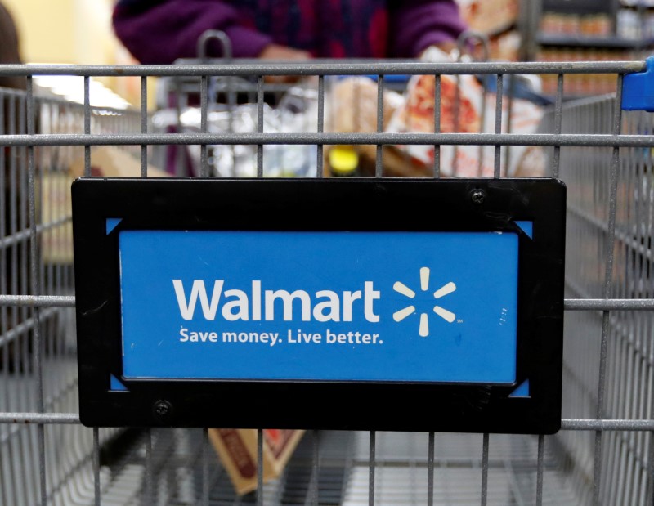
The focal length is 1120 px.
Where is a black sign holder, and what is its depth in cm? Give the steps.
Location: (322, 215)
Opposite edges: (77, 297), (559, 305)
Span in pixels = sqrt((559 - 77)^2 + (305 - 297)^2) = 482 px
True span: about 30.2 cm
Distance = focal length * true span / span in pixels = 1120 * 30.2 / 482 = 70.2 cm
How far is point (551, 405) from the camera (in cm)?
70.6
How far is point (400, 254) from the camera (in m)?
0.689
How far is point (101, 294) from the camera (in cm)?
70.8
